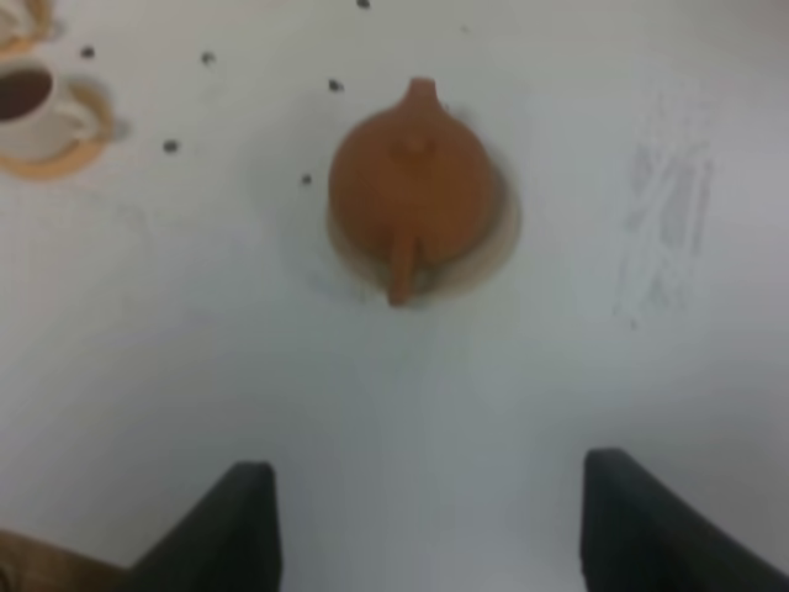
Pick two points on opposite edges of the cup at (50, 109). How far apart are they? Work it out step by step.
Real span: about 5.1 cm
Edge pixels: (50, 68), (50, 158)
Span in the image = 158 - 68 = 90 px
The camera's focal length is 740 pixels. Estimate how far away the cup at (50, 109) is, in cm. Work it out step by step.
Distance = focal length * real span / span in the image = 740 * 5.1 / 90 = 41.9 cm
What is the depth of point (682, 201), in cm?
42.8
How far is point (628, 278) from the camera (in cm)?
40.9
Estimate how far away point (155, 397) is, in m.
0.390
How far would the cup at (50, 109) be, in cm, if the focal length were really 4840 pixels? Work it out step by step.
Distance = focal length * real span / span in the image = 4840 * 5.1 / 90 = 274.3 cm
